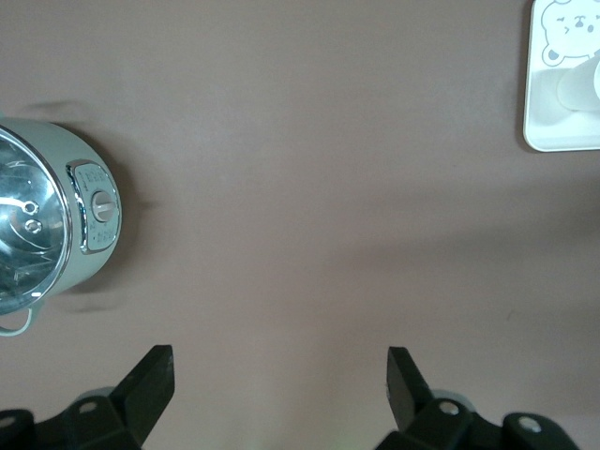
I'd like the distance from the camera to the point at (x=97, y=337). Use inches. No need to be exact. 23 inches.
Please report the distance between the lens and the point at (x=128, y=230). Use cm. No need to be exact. 56 centimeters.
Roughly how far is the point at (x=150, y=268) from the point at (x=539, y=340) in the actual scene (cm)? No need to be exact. 63 centimeters.
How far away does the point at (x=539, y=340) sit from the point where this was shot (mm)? 580 millimeters.
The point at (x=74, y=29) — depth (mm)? 507 millimeters.
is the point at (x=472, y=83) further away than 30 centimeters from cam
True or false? True.
